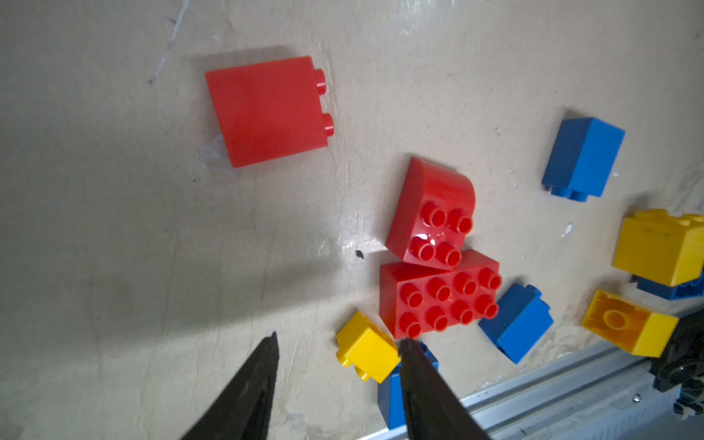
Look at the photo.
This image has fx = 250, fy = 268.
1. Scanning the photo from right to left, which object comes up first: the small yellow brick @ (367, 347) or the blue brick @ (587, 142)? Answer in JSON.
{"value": "the blue brick"}
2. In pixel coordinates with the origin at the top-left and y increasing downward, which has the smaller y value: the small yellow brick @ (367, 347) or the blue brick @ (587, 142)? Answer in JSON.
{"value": "the blue brick"}
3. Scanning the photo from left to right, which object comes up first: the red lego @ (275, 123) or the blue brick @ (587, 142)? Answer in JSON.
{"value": "the red lego"}
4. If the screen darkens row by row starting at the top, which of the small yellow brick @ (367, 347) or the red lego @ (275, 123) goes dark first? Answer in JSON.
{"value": "the red lego"}
